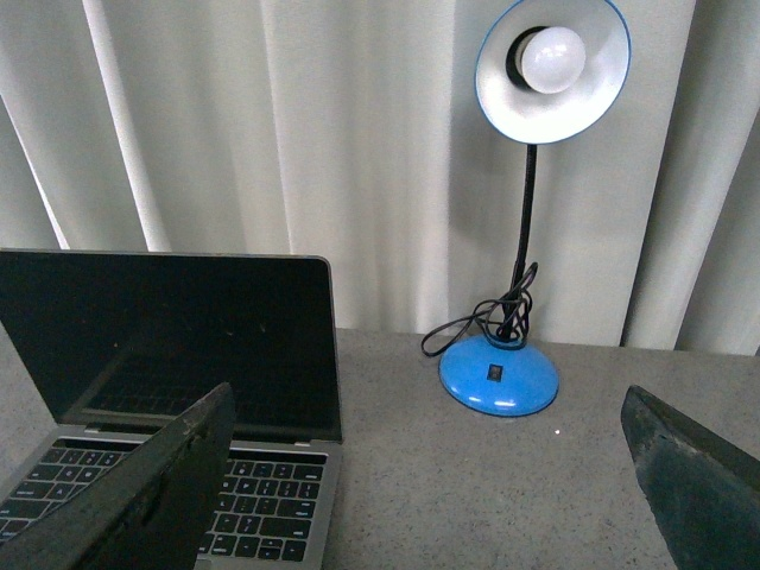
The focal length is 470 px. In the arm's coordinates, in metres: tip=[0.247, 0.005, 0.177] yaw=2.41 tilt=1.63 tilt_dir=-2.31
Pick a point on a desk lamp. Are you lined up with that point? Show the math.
Desk lamp: at (552, 71)
Spot straight below the gripper: below the picture
Offset right in the picture: about 0.125 m
Offset up in the picture: about 0.318 m
Picture right, in the arm's axes = (cos(yaw), sin(yaw)) = (cos(2.41), sin(2.41)) = (-0.744, 0.668)
Picture up, in the arm's axes = (-sin(yaw), cos(yaw)) = (-0.668, -0.744)
Move = offset right * picture right + offset up * picture up = 0.125 * (-0.744, 0.668) + 0.318 * (-0.668, -0.744) = (-0.305, -0.153) m
Goal = tip + move = (0.247, 0.005) + (-0.305, -0.153) = (-0.058, -0.148) m
Distance to move = sqrt((-0.305)^2 + (-0.153)^2) = 0.341 m
Lined up (within 0.02 m)? 0.341 >= 0.02, so no
